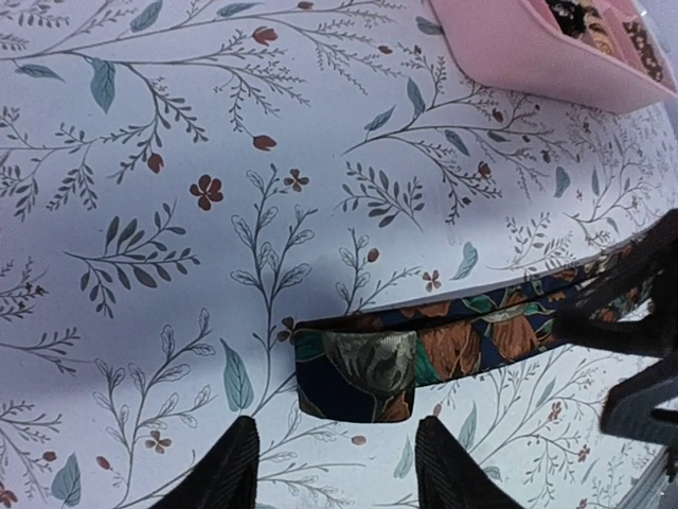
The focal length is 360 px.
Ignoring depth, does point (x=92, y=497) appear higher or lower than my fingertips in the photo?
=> Lower
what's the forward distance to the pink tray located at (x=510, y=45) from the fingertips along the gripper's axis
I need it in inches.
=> 6.3 inches
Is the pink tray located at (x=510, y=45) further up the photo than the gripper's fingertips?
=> Yes
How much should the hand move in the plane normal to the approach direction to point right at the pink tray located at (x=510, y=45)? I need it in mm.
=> Right 108 millimetres and up 124 millimetres
